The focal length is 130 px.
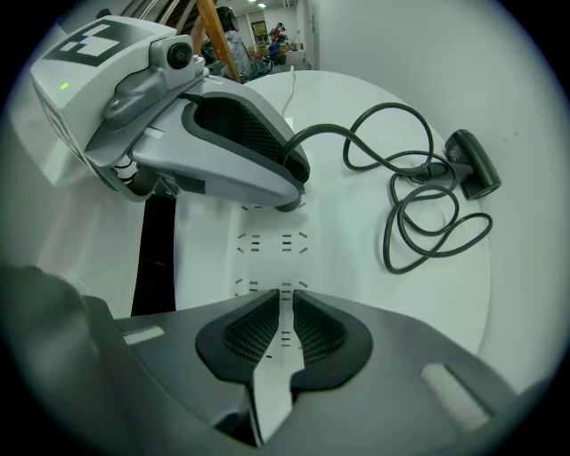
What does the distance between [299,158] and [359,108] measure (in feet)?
0.846

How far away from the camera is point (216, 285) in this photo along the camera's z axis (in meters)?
0.141

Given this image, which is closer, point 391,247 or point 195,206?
point 391,247

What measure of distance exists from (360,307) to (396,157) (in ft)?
0.695

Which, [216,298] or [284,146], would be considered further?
[216,298]

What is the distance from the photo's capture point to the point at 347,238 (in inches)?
5.60

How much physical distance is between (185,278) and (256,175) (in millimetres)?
171

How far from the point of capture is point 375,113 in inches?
7.53

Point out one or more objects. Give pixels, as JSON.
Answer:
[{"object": "black hair dryer", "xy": [472, 164]}, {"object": "white power strip", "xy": [266, 246]}, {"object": "black cord", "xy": [394, 179]}]

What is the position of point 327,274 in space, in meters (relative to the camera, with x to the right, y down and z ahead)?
(0.043, 0.053, 0.135)

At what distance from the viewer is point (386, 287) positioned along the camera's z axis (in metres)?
0.123

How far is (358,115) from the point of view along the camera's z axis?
0.192 metres

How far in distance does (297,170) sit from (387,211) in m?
0.130

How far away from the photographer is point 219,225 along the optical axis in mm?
160

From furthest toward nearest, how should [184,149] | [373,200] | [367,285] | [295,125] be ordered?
[295,125] → [373,200] → [367,285] → [184,149]

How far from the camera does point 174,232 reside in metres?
0.165

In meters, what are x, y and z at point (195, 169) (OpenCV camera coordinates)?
(-0.042, -0.026, 0.053)

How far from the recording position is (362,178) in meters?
0.158
